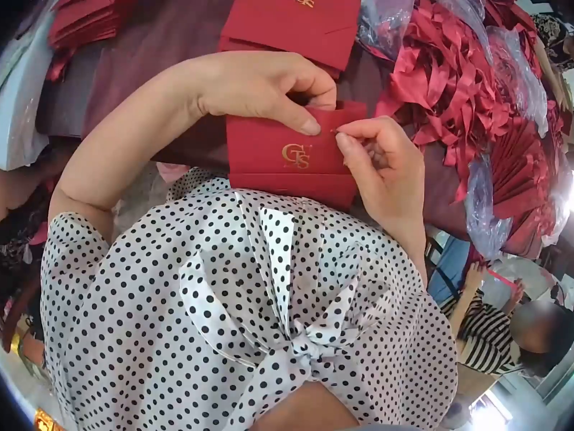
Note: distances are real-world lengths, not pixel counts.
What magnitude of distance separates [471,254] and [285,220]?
0.97 metres

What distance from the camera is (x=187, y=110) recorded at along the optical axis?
0.14 m

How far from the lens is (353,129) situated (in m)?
0.16

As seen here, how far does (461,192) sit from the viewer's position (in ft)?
0.98

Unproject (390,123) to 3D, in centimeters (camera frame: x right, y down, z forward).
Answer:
(8.0, -7.2, 14.8)

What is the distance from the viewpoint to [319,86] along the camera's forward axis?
150 mm

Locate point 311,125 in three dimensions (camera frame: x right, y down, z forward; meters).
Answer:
(0.019, -0.073, 0.167)

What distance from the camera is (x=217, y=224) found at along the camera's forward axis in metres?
0.16

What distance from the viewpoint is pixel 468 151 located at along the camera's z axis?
0.26 metres

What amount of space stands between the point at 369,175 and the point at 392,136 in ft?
0.12

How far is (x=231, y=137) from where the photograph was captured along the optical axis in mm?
195

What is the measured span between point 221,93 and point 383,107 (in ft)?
0.55

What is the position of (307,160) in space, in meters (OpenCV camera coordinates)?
(0.019, -0.052, 0.203)

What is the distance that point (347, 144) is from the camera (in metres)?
0.17

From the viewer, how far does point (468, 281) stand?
22.95 inches
